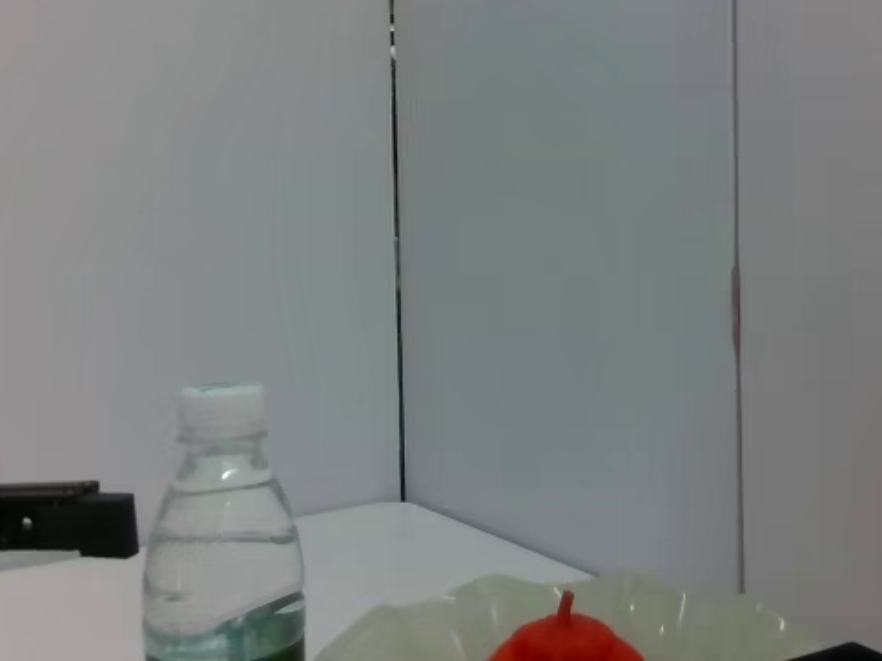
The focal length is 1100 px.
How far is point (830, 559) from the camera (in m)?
0.581
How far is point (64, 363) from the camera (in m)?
0.803
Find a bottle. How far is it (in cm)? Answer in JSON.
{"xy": [225, 565], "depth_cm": 40.5}
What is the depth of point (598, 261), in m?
0.725
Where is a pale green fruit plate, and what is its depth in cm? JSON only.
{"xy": [691, 638], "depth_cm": 52.4}
